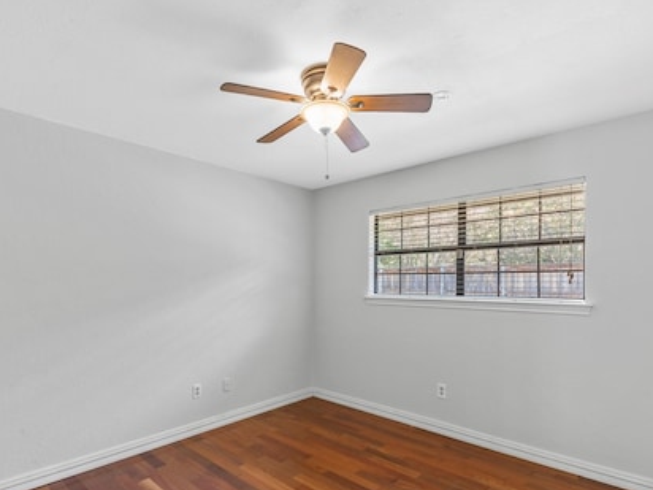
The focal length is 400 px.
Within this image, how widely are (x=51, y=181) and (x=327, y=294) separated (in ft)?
8.83

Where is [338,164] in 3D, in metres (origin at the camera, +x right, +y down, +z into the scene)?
(0.10, -0.69, 3.64)

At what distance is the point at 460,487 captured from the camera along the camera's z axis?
2.45 metres

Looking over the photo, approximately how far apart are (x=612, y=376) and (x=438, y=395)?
4.19ft

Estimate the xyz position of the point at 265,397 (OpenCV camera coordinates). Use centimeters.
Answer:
(-62, 154, 389)

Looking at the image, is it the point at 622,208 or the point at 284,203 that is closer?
the point at 622,208

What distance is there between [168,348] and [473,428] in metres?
2.55

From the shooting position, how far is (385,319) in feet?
12.5

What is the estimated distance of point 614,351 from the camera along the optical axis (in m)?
2.60

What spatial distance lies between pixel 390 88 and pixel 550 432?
2552 mm

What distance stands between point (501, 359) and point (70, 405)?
3.13 metres

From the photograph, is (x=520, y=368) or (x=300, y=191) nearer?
(x=520, y=368)

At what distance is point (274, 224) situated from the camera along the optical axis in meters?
4.13

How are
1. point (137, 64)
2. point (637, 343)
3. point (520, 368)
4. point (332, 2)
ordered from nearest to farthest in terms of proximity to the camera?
point (332, 2), point (137, 64), point (637, 343), point (520, 368)

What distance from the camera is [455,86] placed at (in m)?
2.28

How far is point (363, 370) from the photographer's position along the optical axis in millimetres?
3942

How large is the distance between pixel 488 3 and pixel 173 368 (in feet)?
10.1

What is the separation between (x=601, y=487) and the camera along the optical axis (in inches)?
97.7

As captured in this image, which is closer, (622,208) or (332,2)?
(332,2)

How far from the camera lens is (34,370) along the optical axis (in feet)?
8.04

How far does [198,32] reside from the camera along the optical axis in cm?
177

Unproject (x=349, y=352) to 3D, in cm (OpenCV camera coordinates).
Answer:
(23, 114, 409)

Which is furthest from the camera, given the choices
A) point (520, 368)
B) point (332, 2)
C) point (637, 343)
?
point (520, 368)
